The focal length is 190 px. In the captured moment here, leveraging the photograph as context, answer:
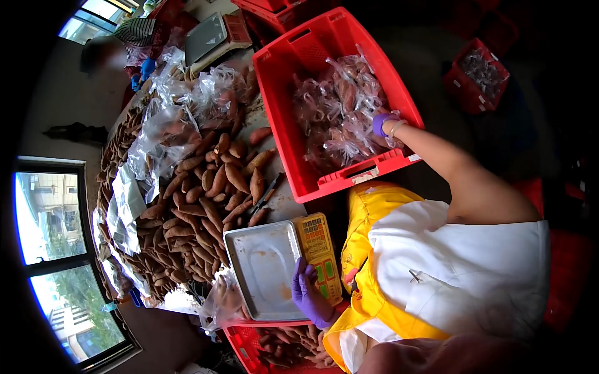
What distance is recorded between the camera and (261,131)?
622mm

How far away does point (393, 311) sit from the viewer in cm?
15.9

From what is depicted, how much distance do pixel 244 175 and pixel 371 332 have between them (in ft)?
1.901

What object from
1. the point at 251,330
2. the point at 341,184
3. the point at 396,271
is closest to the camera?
the point at 396,271

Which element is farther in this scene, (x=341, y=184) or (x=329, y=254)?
(x=329, y=254)

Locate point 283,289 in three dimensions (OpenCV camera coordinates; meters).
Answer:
(-0.083, 0.327, 0.550)

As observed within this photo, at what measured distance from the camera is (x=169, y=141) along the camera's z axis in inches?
19.83

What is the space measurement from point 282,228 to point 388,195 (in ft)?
1.000

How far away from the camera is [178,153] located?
21.74 inches

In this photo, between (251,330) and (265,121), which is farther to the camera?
(251,330)

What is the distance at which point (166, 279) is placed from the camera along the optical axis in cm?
75.8

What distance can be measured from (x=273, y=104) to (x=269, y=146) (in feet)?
0.528

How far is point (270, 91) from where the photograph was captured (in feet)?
2.148

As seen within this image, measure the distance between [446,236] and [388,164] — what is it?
0.344m

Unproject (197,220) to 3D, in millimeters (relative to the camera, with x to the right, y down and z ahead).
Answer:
(-426, 127, 628)

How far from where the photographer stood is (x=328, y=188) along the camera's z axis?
1.785 feet

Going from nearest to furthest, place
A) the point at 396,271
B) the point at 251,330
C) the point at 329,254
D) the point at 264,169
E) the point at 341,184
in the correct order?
1. the point at 396,271
2. the point at 341,184
3. the point at 329,254
4. the point at 264,169
5. the point at 251,330

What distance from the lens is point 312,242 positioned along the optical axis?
56.5 cm

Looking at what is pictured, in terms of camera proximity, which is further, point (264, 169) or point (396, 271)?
point (264, 169)

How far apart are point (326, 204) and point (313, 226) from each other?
570mm

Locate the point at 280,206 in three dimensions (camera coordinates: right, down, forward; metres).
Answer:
(-0.098, 0.064, 0.646)

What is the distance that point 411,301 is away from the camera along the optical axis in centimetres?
14.7

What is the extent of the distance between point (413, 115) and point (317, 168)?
40.5 centimetres
